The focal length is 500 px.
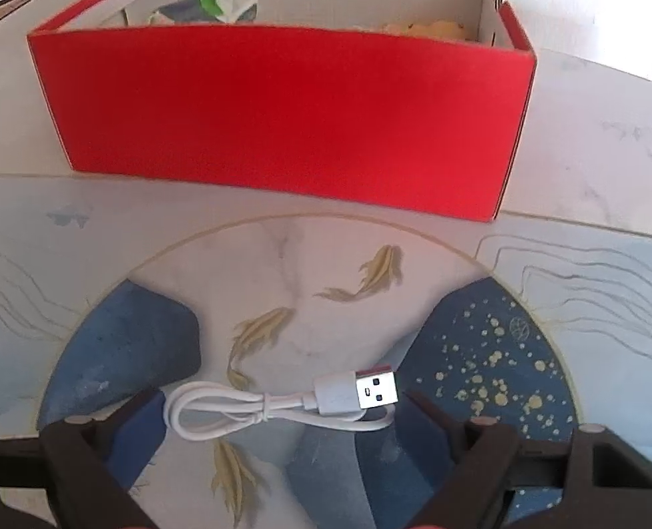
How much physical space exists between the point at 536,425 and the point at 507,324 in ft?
0.177

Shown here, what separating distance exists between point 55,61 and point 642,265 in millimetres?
365

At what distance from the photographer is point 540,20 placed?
3.259 ft

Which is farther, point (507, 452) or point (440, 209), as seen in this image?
point (440, 209)

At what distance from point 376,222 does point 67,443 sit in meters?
0.219

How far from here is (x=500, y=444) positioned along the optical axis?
0.082 m

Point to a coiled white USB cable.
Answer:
(286, 402)

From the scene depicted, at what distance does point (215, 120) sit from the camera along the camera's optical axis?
255 millimetres

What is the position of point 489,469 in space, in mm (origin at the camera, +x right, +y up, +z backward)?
(27, -33, -74)

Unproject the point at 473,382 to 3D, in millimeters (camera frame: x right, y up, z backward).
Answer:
(65, -51, -208)

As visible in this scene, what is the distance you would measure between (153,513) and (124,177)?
8.57 inches

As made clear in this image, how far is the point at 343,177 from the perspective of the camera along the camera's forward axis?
271 mm

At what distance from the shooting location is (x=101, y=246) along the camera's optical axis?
0.260m

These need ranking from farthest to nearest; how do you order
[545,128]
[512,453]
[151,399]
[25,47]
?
[25,47] > [545,128] > [151,399] > [512,453]

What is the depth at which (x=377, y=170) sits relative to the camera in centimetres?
26.2

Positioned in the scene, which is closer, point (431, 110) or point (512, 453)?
point (512, 453)

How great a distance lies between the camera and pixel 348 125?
243 mm

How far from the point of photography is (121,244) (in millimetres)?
261
